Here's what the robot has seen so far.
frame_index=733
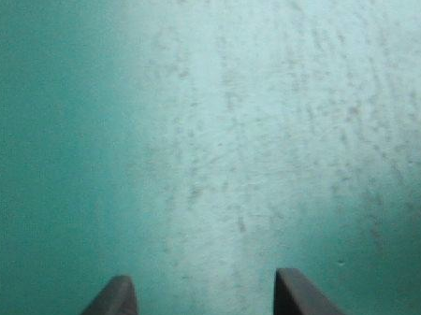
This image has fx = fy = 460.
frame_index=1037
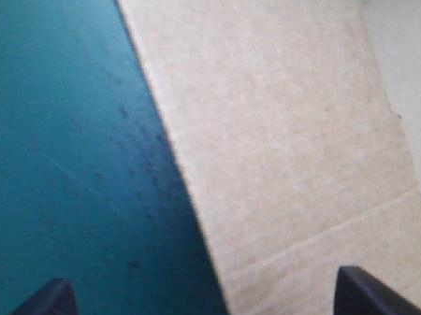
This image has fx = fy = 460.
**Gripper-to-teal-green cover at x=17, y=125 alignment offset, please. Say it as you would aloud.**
left one hundred millimetres; up thirteen millimetres

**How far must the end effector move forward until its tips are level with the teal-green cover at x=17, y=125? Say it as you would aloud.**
one hundred forty-nine millimetres

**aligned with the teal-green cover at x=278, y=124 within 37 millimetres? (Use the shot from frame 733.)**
no

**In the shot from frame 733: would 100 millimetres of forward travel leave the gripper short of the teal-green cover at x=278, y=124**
yes

